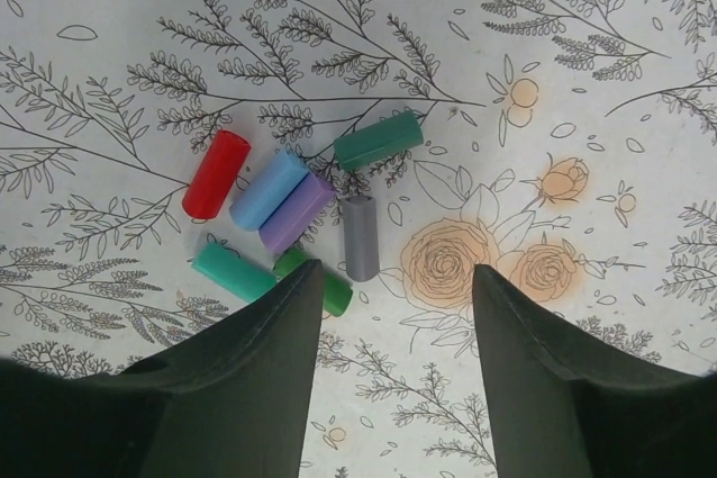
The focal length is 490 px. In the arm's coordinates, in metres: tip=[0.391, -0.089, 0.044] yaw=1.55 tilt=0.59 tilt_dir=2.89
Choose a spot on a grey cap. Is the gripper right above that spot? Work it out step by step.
Grey cap: pixel (361, 235)
Spot straight below the gripper: (387, 232)
Error right in the picture ≈ -0.010 m
Error up in the picture ≈ 0.003 m
Picture right, in the arm's axes = (cos(yaw), sin(yaw)) = (cos(1.55), sin(1.55)) = (0.021, 1.000)
Picture up, in the arm's axes = (-sin(yaw), cos(yaw)) = (-1.000, 0.021)
Move = error right × picture right + error up × picture up = -0.010 × (0.021, 1.000) + 0.003 × (-1.000, 0.021) = (-0.003, -0.010) m
Target = tip + move = (0.391, -0.089) + (-0.003, -0.010) = (0.388, -0.099) m
Length of the move = √((-0.003)² + (-0.010)²) = 0.010 m
Lined up (within 0.02 m)? 0.010 < 0.02, so yes
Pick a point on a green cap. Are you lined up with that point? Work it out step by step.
Green cap: pixel (393, 134)
Spot straight below the gripper: (387, 232)
Error right in the picture ≈ 0.002 m
Error up in the picture ≈ 0.039 m
Picture right, in the arm's axes = (cos(yaw), sin(yaw)) = (cos(1.55), sin(1.55)) = (0.021, 1.000)
Picture up, in the arm's axes = (-sin(yaw), cos(yaw)) = (-1.000, 0.021)
Move = error right × picture right + error up × picture up = 0.002 × (0.021, 1.000) + 0.039 × (-1.000, 0.021) = (-0.039, 0.003) m
Target = tip + move = (0.391, -0.089) + (-0.039, 0.003) = (0.352, -0.086) m
Length of the move = √((-0.039)² + 0.003²) = 0.039 m
Lined up (within 0.02 m)? 0.039 ≥ 0.02, so no
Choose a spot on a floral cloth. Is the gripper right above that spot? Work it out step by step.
Floral cloth: pixel (635, 75)
Spot straight below the gripper: (387, 232)
Error right in the picture ≈ 0.094 m
Error up in the picture ≈ 0.058 m
Picture right, in the arm's axes = (cos(yaw), sin(yaw)) = (cos(1.55), sin(1.55)) = (0.021, 1.000)
Picture up, in the arm's axes = (-sin(yaw), cos(yaw)) = (-1.000, 0.021)
Move = error right × picture right + error up × picture up = 0.094 × (0.021, 1.000) + 0.058 × (-1.000, 0.021) = (-0.056, 0.095) m
Target = tip + move = (0.391, -0.089) + (-0.056, 0.095) = (0.335, 0.006) m
Length of the move = √((-0.056)² + 0.095²) = 0.110 m
Lined up (within 0.02 m)? 0.110 ≥ 0.02, so no
